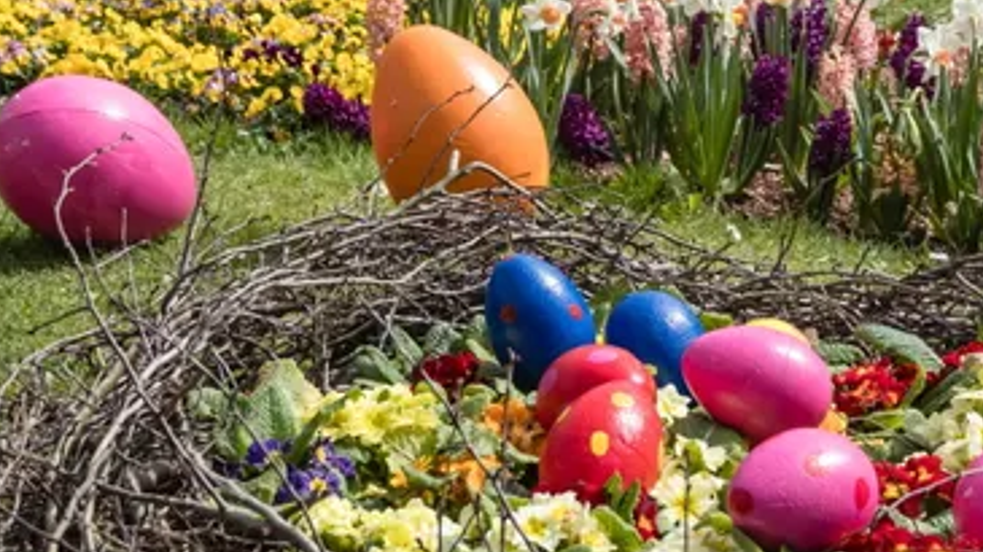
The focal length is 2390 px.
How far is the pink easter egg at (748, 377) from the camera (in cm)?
320.1
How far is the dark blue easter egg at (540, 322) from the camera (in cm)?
352.0
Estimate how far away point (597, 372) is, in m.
3.22
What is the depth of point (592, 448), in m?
3.01
